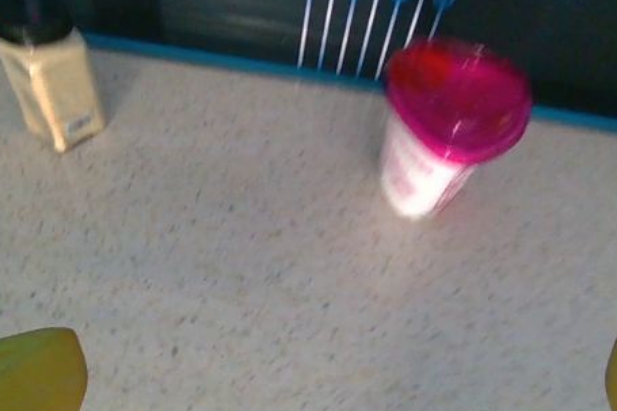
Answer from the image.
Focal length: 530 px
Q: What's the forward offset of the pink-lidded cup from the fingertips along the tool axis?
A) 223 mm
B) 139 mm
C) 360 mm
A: A) 223 mm
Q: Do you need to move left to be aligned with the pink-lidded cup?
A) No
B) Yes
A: A) No
